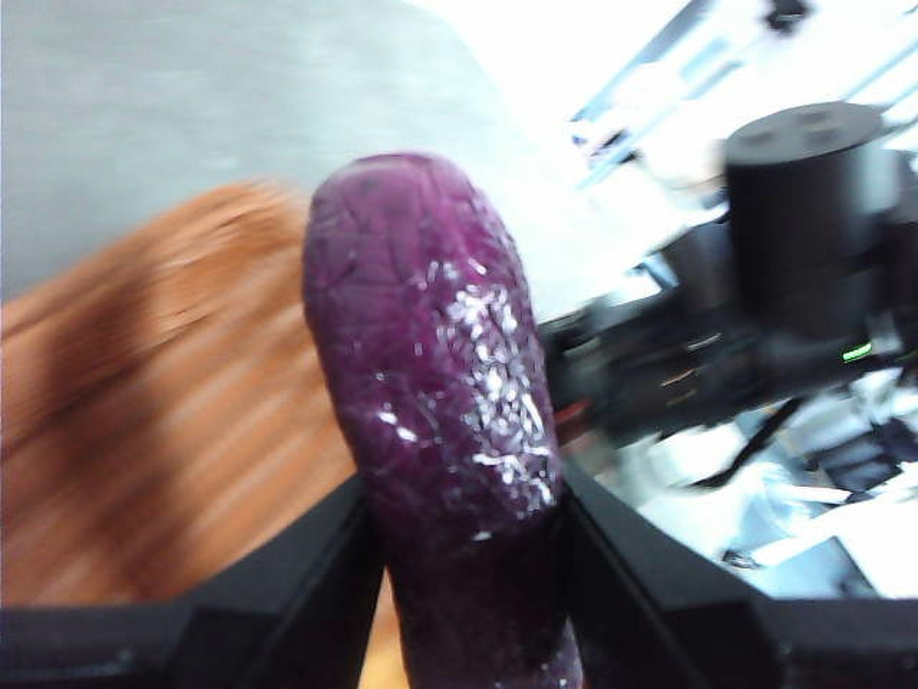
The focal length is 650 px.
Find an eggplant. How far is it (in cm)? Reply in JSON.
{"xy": [431, 386], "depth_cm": 9.3}
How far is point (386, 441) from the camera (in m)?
0.095
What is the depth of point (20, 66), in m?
0.416
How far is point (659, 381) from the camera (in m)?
0.294
